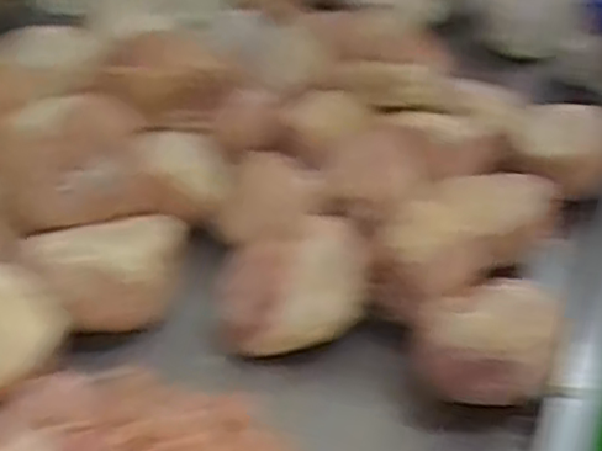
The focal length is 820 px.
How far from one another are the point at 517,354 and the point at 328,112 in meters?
0.498

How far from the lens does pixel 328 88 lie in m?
1.045

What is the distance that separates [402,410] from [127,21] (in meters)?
0.815

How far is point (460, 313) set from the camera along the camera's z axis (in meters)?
0.679

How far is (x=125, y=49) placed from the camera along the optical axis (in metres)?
1.097

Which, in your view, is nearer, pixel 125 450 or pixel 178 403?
pixel 125 450

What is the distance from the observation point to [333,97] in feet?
3.458

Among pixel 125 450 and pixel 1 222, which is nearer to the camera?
pixel 125 450

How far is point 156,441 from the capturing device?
61.5 centimetres

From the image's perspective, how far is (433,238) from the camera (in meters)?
0.761

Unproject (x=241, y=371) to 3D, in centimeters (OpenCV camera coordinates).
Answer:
(-5.6, 13.6, 76.0)

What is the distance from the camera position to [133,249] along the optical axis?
0.780 metres

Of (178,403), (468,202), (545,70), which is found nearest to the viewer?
(178,403)

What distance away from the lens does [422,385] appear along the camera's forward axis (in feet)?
2.366

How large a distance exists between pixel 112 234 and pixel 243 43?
0.456 meters

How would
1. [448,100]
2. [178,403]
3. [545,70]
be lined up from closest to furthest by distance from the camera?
[178,403]
[448,100]
[545,70]

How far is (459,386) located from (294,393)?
14.5 cm

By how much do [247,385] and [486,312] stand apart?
230 mm

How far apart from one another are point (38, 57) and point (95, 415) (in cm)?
58.8

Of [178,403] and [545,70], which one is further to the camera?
[545,70]

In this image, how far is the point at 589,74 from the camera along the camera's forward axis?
3.835 ft

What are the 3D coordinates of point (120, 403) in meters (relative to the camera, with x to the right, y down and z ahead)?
(-0.153, 0.151, 0.694)

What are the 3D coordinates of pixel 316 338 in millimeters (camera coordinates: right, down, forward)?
(15, 107, 773)
